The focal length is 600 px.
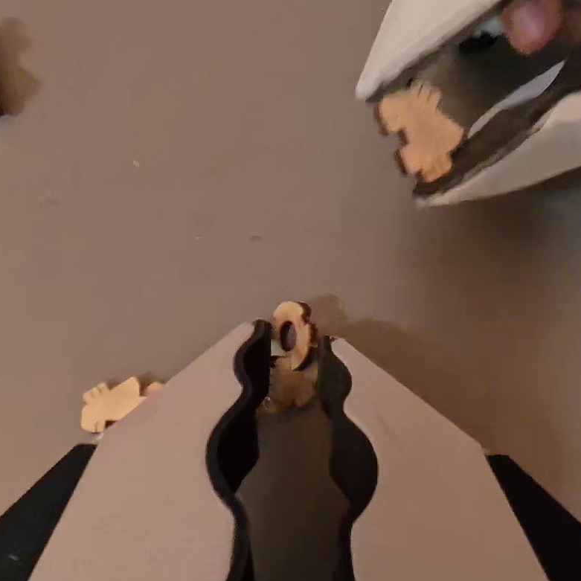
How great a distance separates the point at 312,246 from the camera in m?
0.188

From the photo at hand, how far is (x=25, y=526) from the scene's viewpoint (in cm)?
7.8

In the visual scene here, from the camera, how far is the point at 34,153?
0.590 feet

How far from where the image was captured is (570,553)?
71 mm

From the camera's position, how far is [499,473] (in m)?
0.086

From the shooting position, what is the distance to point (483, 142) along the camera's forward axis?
0.115m

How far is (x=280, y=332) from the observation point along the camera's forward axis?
16.1cm
